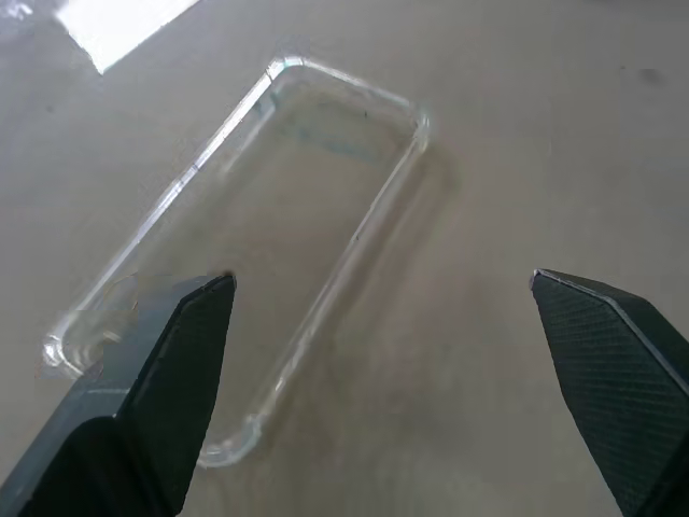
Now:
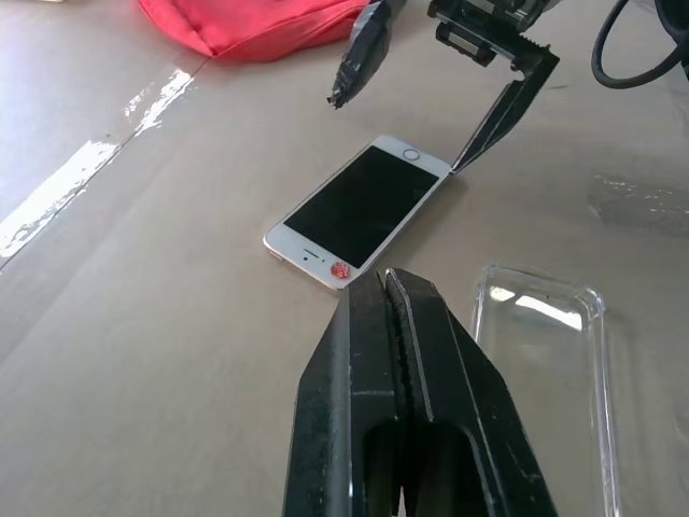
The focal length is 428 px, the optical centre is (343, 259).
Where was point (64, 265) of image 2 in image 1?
out of view
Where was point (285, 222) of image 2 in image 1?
out of view
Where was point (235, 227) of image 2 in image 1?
out of view
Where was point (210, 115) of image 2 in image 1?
out of view
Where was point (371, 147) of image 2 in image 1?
out of view
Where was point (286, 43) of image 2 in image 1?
out of view
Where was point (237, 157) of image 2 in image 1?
out of view
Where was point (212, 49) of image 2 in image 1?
out of view
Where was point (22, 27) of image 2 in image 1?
out of view
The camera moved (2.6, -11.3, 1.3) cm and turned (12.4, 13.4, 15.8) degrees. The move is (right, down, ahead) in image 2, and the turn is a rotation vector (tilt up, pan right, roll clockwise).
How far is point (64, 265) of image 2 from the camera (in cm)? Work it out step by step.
Match in image 1: out of view, so can't triangulate
Depth by eye ~ 21.3 cm
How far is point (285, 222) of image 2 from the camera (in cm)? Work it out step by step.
Match in image 1: out of view, so can't triangulate
Depth by eye ~ 23.4 cm
